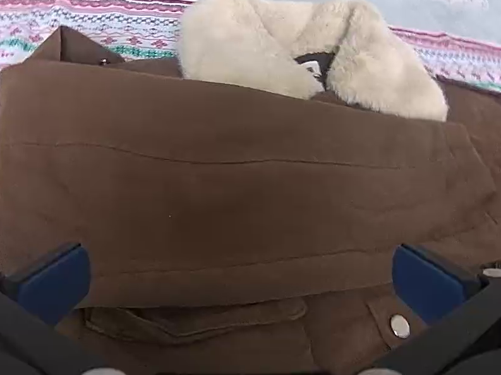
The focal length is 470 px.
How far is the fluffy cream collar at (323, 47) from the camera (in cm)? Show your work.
Physical size ≈ 24.2 cm
Opposite edges: (181, 23), (421, 65)
Size in the image = √((421 - 181)² + (65 - 23)²) = 244 px
Depth = focal length × physical size / size in the image = 470 × 24.2 / 244 = 46.6 cm
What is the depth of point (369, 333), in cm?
23.7
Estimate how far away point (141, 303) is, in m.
0.226
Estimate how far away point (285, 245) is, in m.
0.284
